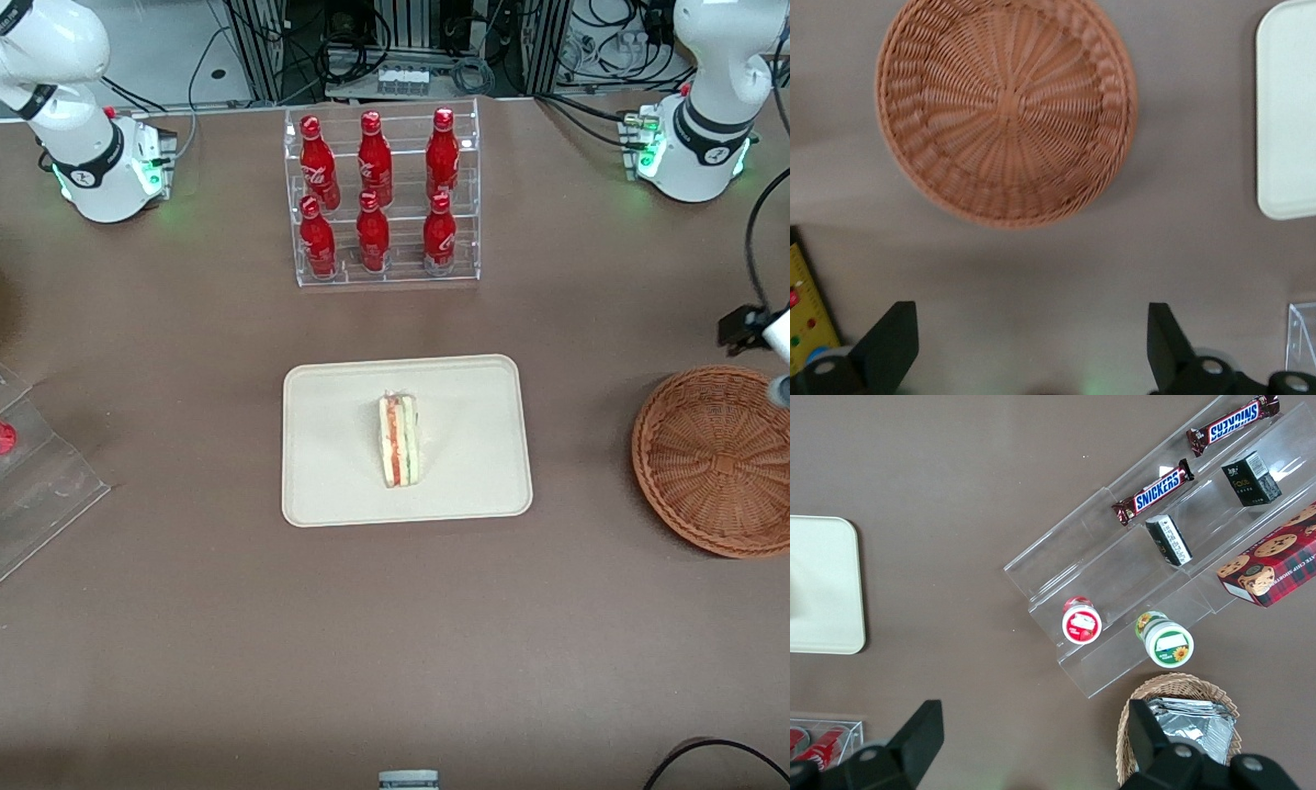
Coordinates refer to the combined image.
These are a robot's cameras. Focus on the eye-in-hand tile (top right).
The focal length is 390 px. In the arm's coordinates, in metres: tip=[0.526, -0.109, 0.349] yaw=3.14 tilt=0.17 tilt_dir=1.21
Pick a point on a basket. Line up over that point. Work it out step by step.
Basket: at (1007, 90)
Where the gripper would land: (1069, 138)
Gap right in the picture ~ -0.073 m
Gap up in the picture ~ 0.059 m
Picture right, in the arm's axes = (cos(yaw), sin(yaw)) = (cos(3.14), sin(3.14)) = (-1.000, 0.002)
Picture up, in the arm's axes = (-sin(yaw), cos(yaw)) = (-0.002, -1.000)
Move = gap right * picture right + gap up * picture up = -0.073 * (-1.000, 0.002) + 0.059 * (-0.002, -1.000) = (0.073, -0.059) m
New position = tip + move = (0.526, -0.109) + (0.073, -0.059) = (0.599, -0.168) m
Length of the move = sqrt(0.073**2 + (-0.059)**2) = 0.094 m
Lined up before the move (within 0.02 m)? 0.094 >= 0.02, so no
